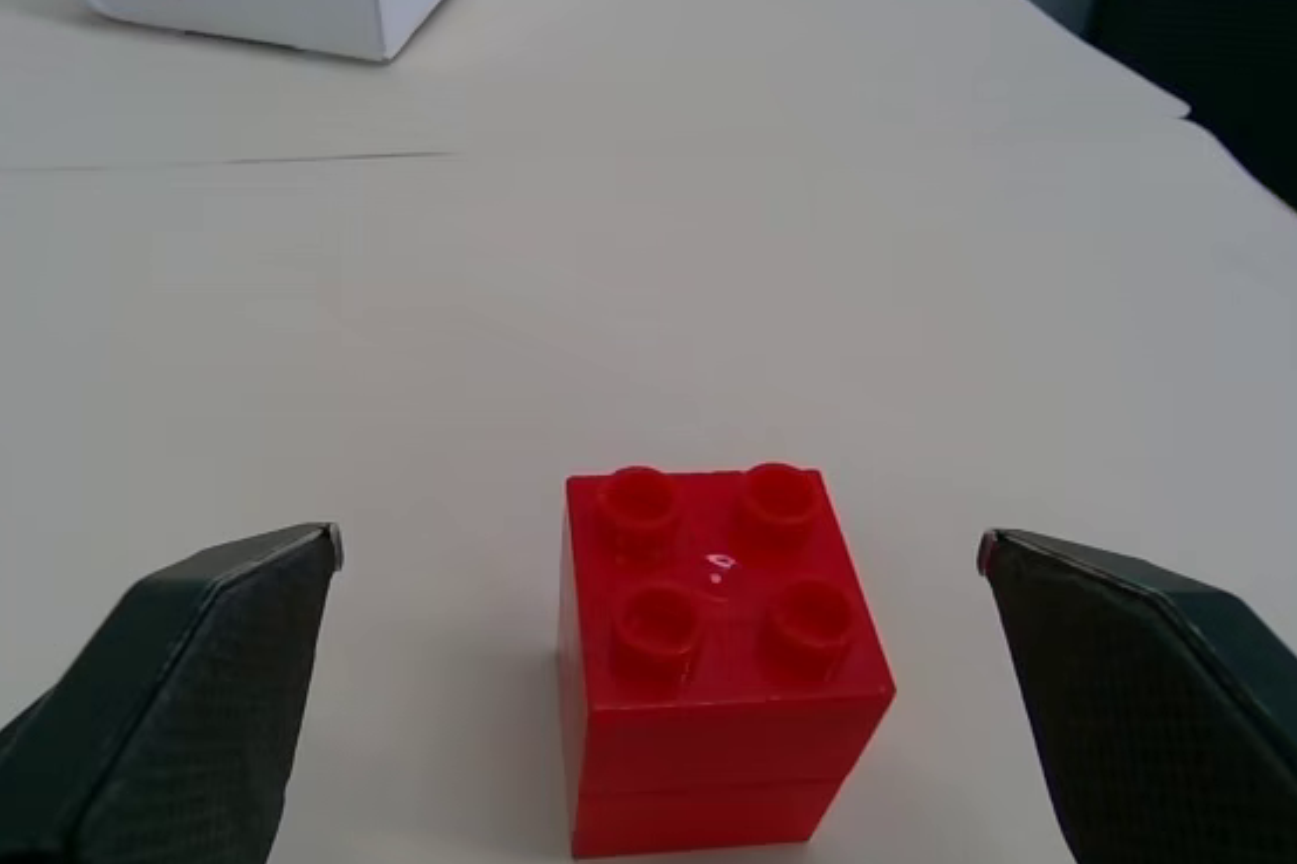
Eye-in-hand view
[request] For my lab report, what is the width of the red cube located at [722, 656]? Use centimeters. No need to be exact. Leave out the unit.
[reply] 3
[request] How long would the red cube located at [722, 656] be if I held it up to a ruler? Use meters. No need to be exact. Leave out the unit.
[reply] 0.05
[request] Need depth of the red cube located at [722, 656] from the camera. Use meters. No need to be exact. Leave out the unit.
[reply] 0.10
